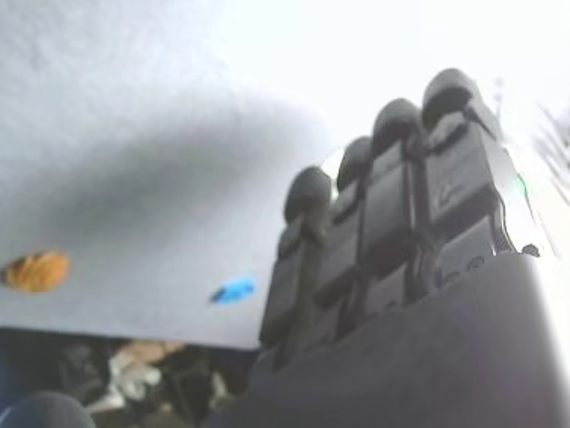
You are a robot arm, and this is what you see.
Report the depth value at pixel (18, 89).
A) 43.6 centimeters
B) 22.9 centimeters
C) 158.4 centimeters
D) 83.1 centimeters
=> B
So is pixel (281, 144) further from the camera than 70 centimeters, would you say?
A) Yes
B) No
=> B
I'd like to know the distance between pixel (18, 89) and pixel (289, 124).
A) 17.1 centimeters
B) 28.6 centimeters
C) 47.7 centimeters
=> A
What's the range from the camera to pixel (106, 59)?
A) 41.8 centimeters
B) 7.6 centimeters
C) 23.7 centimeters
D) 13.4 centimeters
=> C
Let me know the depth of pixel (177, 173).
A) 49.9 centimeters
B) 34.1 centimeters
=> B
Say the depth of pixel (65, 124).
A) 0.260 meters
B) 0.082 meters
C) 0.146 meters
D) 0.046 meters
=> A
